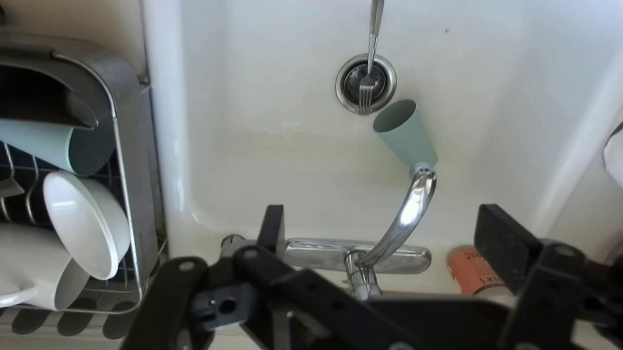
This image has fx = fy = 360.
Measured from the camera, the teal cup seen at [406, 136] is 64 centimetres away.
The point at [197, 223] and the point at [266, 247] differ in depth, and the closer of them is the point at [266, 247].
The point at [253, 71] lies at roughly 63 centimetres from the camera.
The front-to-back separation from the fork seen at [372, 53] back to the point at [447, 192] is 12 centimetres.
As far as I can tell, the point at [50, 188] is 40 centimetres from the camera.
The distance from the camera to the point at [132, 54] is 43 centimetres.
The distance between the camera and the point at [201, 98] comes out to 53 centimetres.
